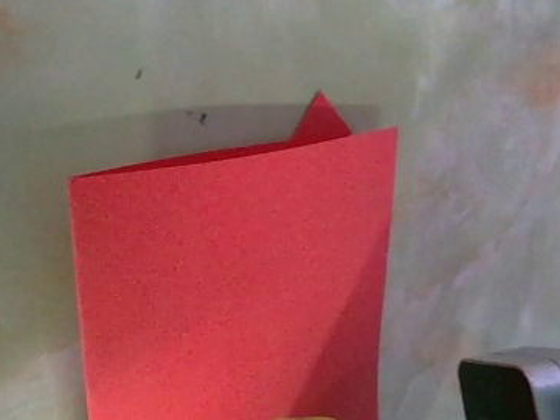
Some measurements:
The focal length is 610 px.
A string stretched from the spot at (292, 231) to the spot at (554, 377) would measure 69 mm.
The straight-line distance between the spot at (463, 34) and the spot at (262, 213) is 111 mm.
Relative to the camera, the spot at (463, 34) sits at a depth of 203 mm.
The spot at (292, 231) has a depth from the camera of 144 mm.
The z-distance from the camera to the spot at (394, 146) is 172 mm.
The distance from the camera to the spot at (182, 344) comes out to 124 mm.
